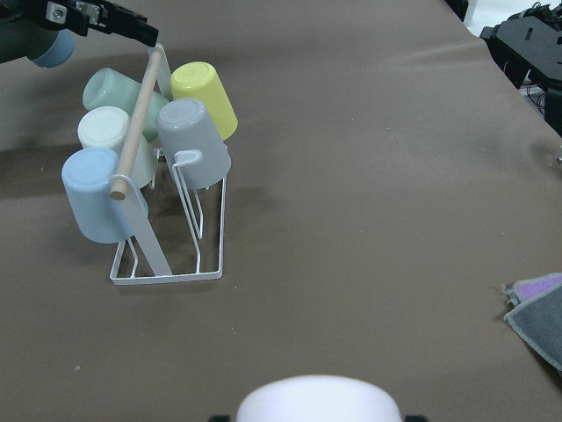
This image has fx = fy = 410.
From the camera, how far is the cup holder at x=140, y=109, in cm? Answer: 42.4 cm.
Between point x=259, y=347 and the cup holder at x=140, y=109, what's the distance, in cm? Answer: 28.1 cm.
If you measured straight from point x=45, y=270 to point x=104, y=153 with a ruler, what would you get, in cm? Answer: 20.8 cm.
What's the camera depth reading for point x=521, y=251, in cm? Answer: 49.4 cm.
what's the real distance point x=263, y=287 to point x=327, y=134
Answer in cm. Answer: 28.6 cm.
point x=45, y=270 vs point x=259, y=347, which is further away Answer: Point x=45, y=270.
I'm wondering how far point x=521, y=251 is from point x=200, y=65. Answer in cm. Answer: 45.1 cm.
